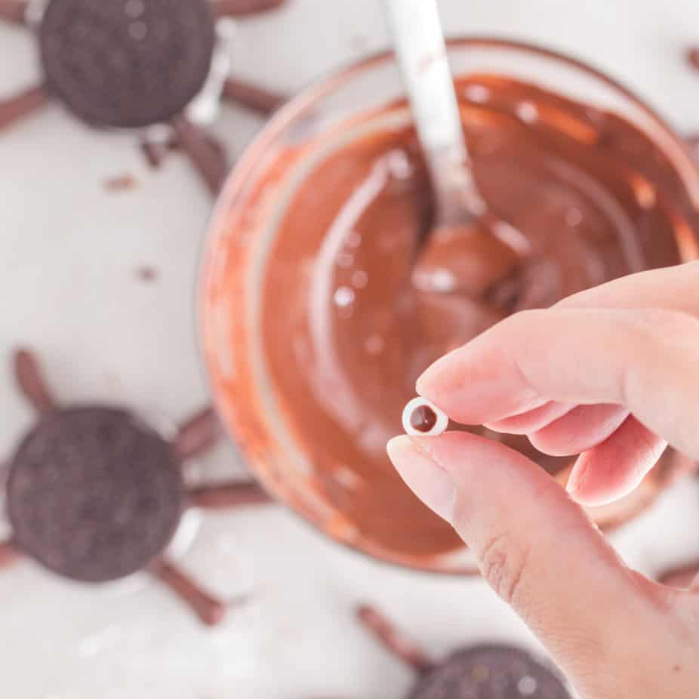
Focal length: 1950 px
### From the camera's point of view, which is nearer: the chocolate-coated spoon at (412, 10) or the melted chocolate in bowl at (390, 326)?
the chocolate-coated spoon

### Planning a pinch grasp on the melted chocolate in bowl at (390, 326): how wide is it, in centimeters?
around 12.3 centimeters

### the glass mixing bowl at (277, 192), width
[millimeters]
around 128 millimeters

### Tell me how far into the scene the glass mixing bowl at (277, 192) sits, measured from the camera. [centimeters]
around 48.5 centimeters

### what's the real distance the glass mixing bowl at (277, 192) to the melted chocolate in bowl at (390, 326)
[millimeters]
around 44 millimeters

